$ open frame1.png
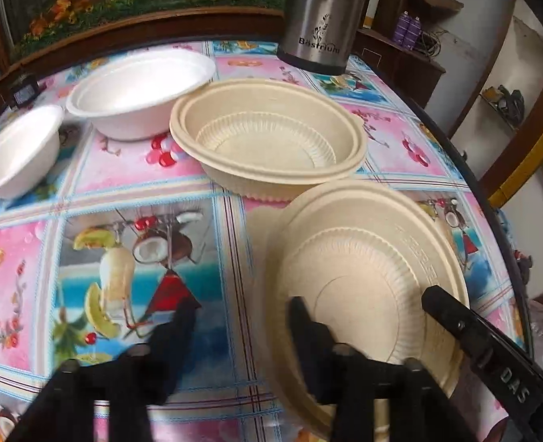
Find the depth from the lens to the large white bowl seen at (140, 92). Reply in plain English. The large white bowl seen at (140, 92) has a depth from the camera of 22.7 cm.
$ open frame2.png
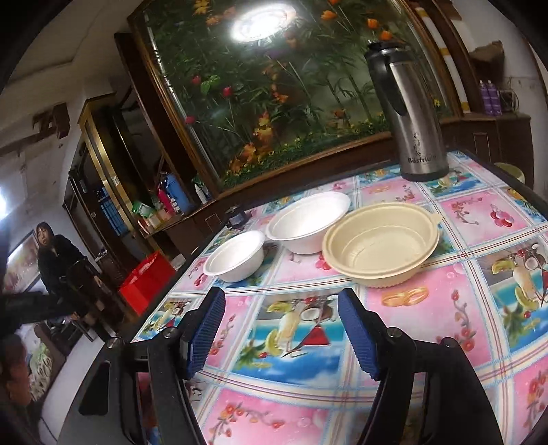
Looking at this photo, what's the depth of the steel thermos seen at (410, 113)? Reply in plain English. Seen from the camera, the steel thermos seen at (410, 113) lies at a depth of 29.8 cm.
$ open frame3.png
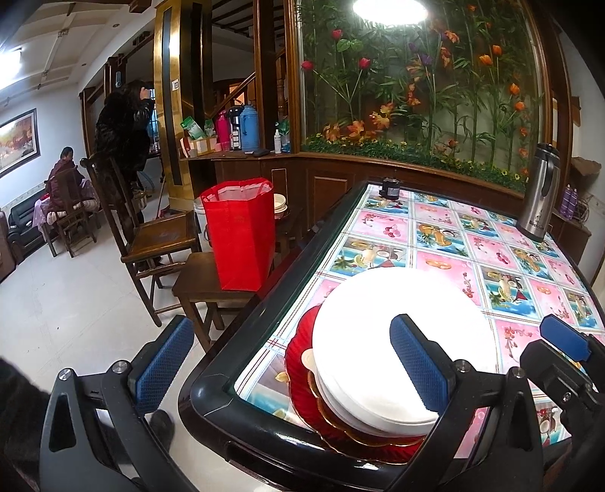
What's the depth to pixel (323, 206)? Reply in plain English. The camera sees pixel (323, 206) at a depth of 161.6 cm.
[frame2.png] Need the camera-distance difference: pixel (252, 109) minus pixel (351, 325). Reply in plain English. From the camera, pixel (252, 109) is more distant than pixel (351, 325) by 109.1 cm.
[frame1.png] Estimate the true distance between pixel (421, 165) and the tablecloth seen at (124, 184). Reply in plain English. The estimated distance from the tablecloth seen at (124, 184) to pixel (421, 165) is 31.9 cm.
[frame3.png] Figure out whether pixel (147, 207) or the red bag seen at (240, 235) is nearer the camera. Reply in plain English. The red bag seen at (240, 235) and pixel (147, 207) differ in depth, and the closer of them is the red bag seen at (240, 235).
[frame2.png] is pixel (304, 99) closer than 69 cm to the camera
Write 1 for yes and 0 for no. 0
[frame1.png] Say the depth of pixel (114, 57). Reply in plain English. The camera sees pixel (114, 57) at a depth of 33.2 cm.
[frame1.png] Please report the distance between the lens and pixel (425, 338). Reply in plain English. In camera coordinates, pixel (425, 338) has a depth of 12.7 cm.
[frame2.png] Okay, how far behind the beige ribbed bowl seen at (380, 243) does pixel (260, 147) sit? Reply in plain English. Subtracting the depth of the beige ribbed bowl seen at (380, 243) from that of pixel (260, 147) gives 102.2 cm.
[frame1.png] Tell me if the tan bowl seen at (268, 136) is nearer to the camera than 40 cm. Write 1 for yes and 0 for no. 1
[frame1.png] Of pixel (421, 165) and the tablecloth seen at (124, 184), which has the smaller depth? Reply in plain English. Of the tablecloth seen at (124, 184) and pixel (421, 165), the one nearer the lens is the tablecloth seen at (124, 184).
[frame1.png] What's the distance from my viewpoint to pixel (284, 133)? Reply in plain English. As far as I can tell, pixel (284, 133) is 22.8 cm from the camera.
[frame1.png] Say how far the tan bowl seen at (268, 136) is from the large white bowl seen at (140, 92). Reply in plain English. Straight-line distance, the tan bowl seen at (268, 136) to the large white bowl seen at (140, 92): 15.9 cm.
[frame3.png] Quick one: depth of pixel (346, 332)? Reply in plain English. As far as I can tell, pixel (346, 332) is 15.6 cm from the camera.
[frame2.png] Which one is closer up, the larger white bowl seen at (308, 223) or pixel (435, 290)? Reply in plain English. When the larger white bowl seen at (308, 223) and pixel (435, 290) are compared by distance to the camera, the closer is pixel (435, 290).
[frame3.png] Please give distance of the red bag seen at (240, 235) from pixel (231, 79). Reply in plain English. The actual distance between the red bag seen at (240, 235) and pixel (231, 79) is close to 481.8 cm.
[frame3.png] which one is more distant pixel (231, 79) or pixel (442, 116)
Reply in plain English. Measured from the camera, the farther of pixel (231, 79) and pixel (442, 116) is pixel (231, 79).
